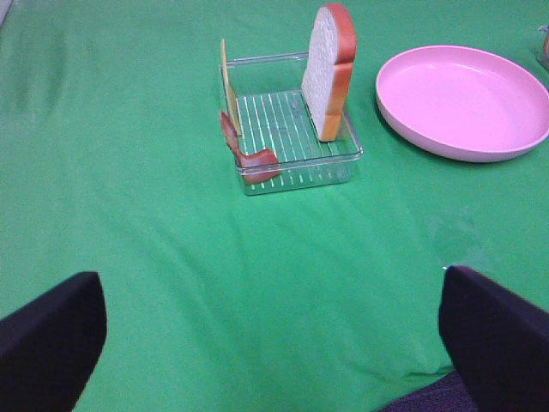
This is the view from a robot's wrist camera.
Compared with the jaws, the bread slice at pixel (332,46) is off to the right.
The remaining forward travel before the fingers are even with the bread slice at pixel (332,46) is 36.4cm.
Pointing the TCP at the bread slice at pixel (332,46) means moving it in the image up.
